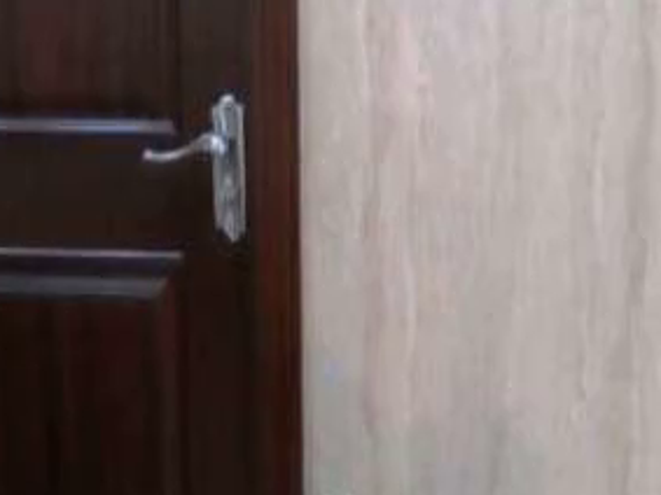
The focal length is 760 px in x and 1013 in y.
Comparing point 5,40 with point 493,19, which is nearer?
point 493,19

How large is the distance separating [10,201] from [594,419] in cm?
84.1

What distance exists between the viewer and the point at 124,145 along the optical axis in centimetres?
109.4

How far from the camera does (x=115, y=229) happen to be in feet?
3.640

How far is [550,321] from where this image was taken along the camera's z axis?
960mm

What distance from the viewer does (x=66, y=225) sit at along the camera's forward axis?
44.00 inches

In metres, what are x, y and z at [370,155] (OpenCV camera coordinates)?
(0.053, -0.087, 0.960)

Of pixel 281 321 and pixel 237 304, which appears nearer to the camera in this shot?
pixel 281 321

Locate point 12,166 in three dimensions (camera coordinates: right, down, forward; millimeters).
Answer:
(-440, -84, 1119)

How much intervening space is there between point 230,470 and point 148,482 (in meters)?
0.124

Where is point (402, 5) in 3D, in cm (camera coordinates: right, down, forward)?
(9.2, -22.3, 94.0)

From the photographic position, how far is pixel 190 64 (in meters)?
1.069

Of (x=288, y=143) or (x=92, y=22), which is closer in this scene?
(x=288, y=143)

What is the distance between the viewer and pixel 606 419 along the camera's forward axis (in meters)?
0.967

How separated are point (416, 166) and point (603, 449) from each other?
376 mm

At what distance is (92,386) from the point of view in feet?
3.744

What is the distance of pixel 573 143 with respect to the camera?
935 millimetres

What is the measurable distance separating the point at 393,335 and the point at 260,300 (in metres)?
0.174

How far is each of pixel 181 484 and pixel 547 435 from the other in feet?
1.767

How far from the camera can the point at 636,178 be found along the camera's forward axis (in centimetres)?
93.3

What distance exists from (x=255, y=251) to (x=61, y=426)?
0.397 m
